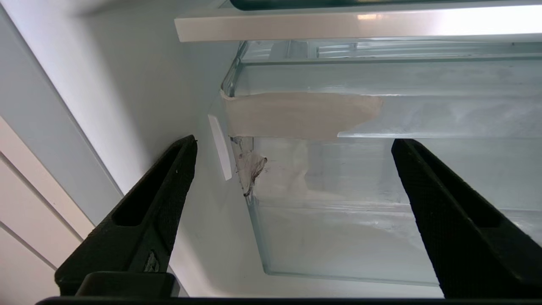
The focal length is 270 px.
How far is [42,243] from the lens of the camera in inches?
8.56

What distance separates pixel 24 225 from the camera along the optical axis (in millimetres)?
204

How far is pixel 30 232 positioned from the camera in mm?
209

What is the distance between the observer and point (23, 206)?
0.618 ft

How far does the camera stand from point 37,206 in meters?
0.187

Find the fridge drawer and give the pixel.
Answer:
(359, 237)
